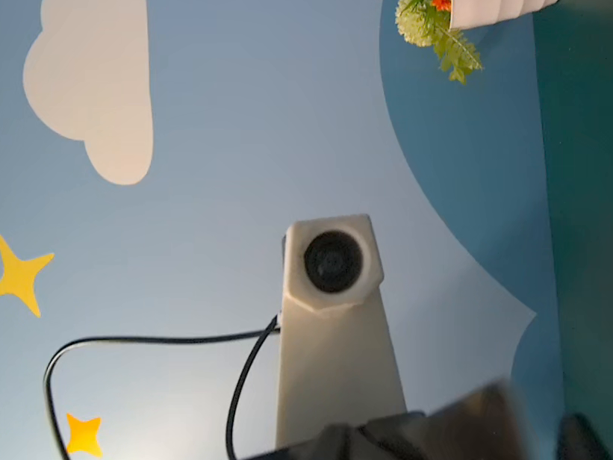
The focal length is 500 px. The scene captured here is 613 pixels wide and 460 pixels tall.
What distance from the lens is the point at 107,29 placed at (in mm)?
729

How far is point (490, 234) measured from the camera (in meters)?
0.648

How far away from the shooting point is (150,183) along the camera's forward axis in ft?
2.428

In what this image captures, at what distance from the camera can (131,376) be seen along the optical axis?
0.773 metres

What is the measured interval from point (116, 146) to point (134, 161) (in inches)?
1.20

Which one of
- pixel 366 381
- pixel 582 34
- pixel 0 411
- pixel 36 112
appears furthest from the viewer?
pixel 0 411

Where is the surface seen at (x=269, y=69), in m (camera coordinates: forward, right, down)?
(0.690, -0.044, -0.203)

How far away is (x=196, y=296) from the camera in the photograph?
74.3 centimetres

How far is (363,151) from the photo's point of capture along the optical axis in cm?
67.5

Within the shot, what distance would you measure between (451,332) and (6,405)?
0.586 meters

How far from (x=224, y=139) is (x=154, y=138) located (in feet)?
0.301

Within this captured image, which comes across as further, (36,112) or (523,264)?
(36,112)

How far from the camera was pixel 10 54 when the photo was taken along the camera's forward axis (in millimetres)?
758

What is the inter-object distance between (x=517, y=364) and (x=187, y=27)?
61.4 cm

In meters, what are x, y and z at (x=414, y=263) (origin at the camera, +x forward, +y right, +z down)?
(0.677, 0.148, 0.041)

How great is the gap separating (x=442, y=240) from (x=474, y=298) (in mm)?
86

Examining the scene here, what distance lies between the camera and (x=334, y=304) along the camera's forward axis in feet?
0.612

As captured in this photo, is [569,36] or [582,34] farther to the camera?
[569,36]

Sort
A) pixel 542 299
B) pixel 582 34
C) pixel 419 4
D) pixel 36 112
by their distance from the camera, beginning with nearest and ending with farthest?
pixel 582 34, pixel 419 4, pixel 542 299, pixel 36 112

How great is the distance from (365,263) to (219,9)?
59.9 cm

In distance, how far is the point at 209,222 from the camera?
72.9cm

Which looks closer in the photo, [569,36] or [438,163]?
[569,36]

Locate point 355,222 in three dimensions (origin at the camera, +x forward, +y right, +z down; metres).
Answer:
(0.190, 0.020, -0.003)
